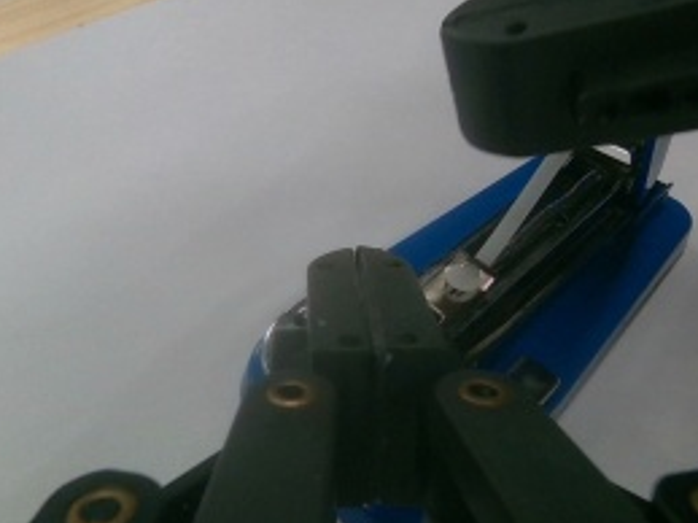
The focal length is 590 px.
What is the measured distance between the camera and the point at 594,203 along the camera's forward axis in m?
0.152

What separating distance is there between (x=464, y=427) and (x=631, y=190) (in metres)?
0.116

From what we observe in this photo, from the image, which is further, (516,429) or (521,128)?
(521,128)

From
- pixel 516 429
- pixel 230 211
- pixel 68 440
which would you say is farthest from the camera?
pixel 230 211

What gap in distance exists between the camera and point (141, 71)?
0.223m

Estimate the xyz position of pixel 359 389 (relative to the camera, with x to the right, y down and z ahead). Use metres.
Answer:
(0.001, 0.017, 0.080)

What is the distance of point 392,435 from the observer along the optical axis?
7.9 centimetres

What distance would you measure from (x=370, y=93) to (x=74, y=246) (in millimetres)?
123

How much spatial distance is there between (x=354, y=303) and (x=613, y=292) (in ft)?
0.296

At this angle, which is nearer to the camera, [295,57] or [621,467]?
[621,467]

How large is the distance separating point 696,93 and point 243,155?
13.9cm

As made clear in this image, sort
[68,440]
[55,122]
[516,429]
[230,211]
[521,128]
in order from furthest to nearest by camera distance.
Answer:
[55,122] > [230,211] > [68,440] > [521,128] > [516,429]

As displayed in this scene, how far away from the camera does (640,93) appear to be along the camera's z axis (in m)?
0.083

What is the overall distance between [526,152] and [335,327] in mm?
40

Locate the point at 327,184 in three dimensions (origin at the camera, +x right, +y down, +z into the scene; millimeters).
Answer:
(-7, -25, 189)

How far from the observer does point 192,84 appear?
0.718 ft

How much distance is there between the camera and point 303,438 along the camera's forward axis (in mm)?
63

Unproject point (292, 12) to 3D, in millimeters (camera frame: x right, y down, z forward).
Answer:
(-26, -113, 264)

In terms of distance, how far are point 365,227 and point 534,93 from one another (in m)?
0.096

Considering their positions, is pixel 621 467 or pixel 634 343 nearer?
pixel 621 467

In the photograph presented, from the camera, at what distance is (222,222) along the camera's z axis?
0.173 meters

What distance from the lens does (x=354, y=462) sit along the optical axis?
7.9 centimetres

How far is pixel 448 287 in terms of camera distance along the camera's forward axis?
0.111 m
